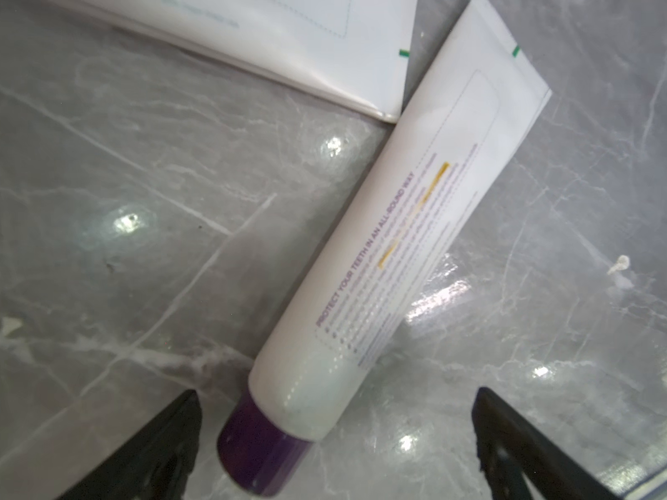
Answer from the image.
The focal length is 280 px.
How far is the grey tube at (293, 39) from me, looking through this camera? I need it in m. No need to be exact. Its depth is about 0.08 m.
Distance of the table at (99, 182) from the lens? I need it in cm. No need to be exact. About 9 cm from the camera.
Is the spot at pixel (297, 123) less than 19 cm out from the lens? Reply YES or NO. YES
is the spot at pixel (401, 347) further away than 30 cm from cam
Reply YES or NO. NO
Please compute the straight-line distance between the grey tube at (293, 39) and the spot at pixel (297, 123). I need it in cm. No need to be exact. roughly 2 cm
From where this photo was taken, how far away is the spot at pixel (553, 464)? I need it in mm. Approximately 63 mm.
